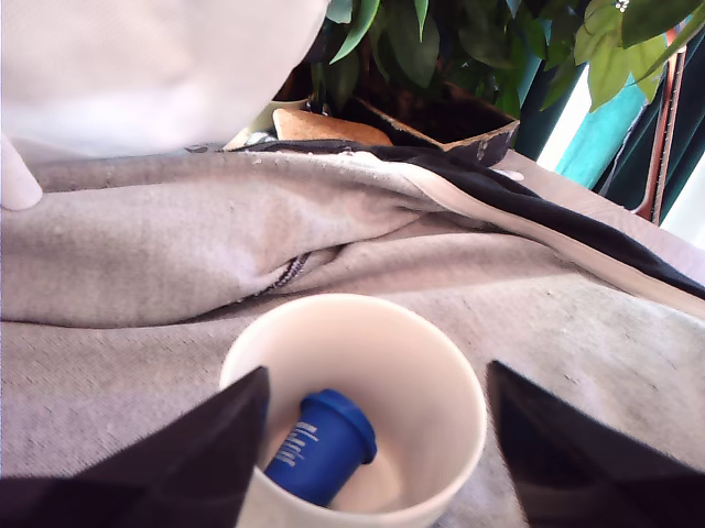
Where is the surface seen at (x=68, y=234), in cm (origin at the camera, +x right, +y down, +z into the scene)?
(-12.6, -1.2, 22.0)

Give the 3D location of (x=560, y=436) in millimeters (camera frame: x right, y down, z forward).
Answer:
(37, 32, 91)

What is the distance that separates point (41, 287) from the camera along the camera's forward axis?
8.44 inches

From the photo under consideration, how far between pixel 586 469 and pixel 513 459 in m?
0.032

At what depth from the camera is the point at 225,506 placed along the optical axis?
0.339ft

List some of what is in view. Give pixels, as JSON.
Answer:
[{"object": "mug", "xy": [364, 418]}]

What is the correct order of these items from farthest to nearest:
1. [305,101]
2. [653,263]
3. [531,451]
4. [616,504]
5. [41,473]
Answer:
[305,101]
[653,263]
[41,473]
[531,451]
[616,504]

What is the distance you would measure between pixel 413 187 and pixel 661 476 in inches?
11.56

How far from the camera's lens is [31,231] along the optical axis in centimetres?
21.6

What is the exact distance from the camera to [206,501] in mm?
95

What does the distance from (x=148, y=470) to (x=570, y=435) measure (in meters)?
0.073

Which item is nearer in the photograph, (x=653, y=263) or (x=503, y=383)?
(x=503, y=383)

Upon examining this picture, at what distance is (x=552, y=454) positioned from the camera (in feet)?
0.309

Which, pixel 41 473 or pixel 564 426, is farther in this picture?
pixel 41 473

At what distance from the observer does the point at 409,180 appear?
0.353 m

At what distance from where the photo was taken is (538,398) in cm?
10.6

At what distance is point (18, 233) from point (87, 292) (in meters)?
0.038

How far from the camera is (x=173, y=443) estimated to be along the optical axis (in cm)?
9.0
